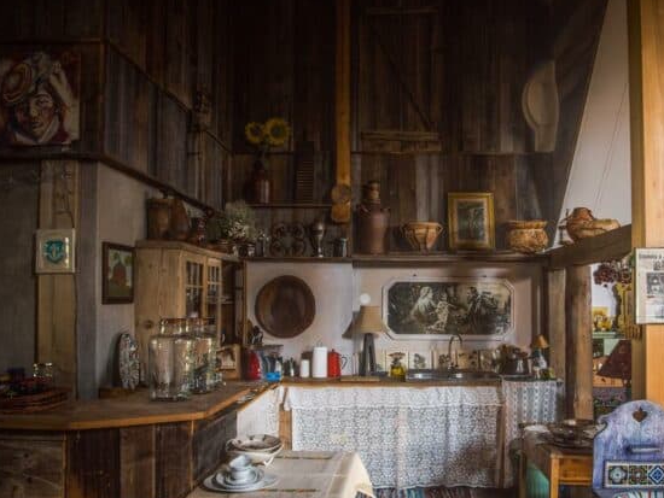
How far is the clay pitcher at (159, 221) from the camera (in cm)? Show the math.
Endpoints: (158, 197), (158, 239)
True size: about 34.0 cm
Apparent size = 239 - 197 = 42 px
Focal length: about 520 px
Depth = focal length * true size / apparent size = 520 * 34.0 / 42 = 421.0 cm
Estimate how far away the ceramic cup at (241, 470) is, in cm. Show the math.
Endpoints: (241, 454), (241, 485)
True size: about 15.9 cm
Apparent size = 485 - 454 = 31 px
Depth = focal length * true size / apparent size = 520 * 15.9 / 31 = 266.7 cm
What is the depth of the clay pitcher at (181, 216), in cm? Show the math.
Endpoints: (179, 198), (177, 240)
True size: about 35.1 cm
Apparent size = sqrt((179 - 177)^2 + (240 - 198)^2) = 42 px
Depth = focal length * true size / apparent size = 520 * 35.1 / 42 = 434.6 cm
